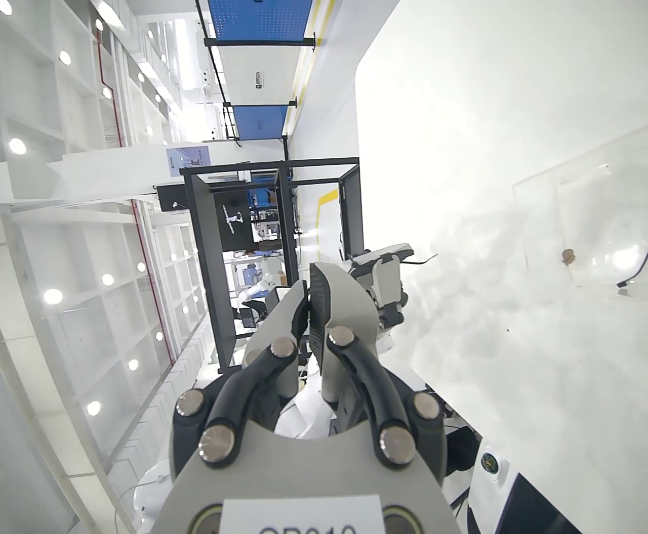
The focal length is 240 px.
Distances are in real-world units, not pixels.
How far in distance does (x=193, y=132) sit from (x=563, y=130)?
6148 mm

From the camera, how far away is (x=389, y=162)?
0.441 meters

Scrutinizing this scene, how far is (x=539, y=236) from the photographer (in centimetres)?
20.9

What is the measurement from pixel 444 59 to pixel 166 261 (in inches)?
222.81

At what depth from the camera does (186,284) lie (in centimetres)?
537.4

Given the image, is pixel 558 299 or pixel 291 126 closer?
pixel 558 299

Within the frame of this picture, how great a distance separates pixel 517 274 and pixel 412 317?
225 mm

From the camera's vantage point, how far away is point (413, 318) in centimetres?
43.9

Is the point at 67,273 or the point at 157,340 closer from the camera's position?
the point at 67,273

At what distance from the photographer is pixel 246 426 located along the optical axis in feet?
0.206

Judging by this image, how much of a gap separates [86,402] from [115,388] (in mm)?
549

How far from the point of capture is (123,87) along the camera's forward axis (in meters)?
3.531

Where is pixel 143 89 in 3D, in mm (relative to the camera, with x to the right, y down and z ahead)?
(-3283, -3362, 4226)

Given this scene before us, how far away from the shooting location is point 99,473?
2.541m

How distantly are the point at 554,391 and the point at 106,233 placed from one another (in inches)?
195.85

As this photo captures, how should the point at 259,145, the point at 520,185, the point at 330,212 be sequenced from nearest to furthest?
the point at 520,185
the point at 330,212
the point at 259,145

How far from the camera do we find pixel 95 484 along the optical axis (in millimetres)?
2488

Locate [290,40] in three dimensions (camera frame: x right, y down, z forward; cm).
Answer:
(-27.6, -221.5, 220.5)

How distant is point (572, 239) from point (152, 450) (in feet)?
16.898

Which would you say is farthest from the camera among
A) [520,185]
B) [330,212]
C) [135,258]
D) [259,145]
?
[135,258]

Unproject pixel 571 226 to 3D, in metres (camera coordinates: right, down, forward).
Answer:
(0.204, -0.034, 0.182)

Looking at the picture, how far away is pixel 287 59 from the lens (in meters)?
2.564
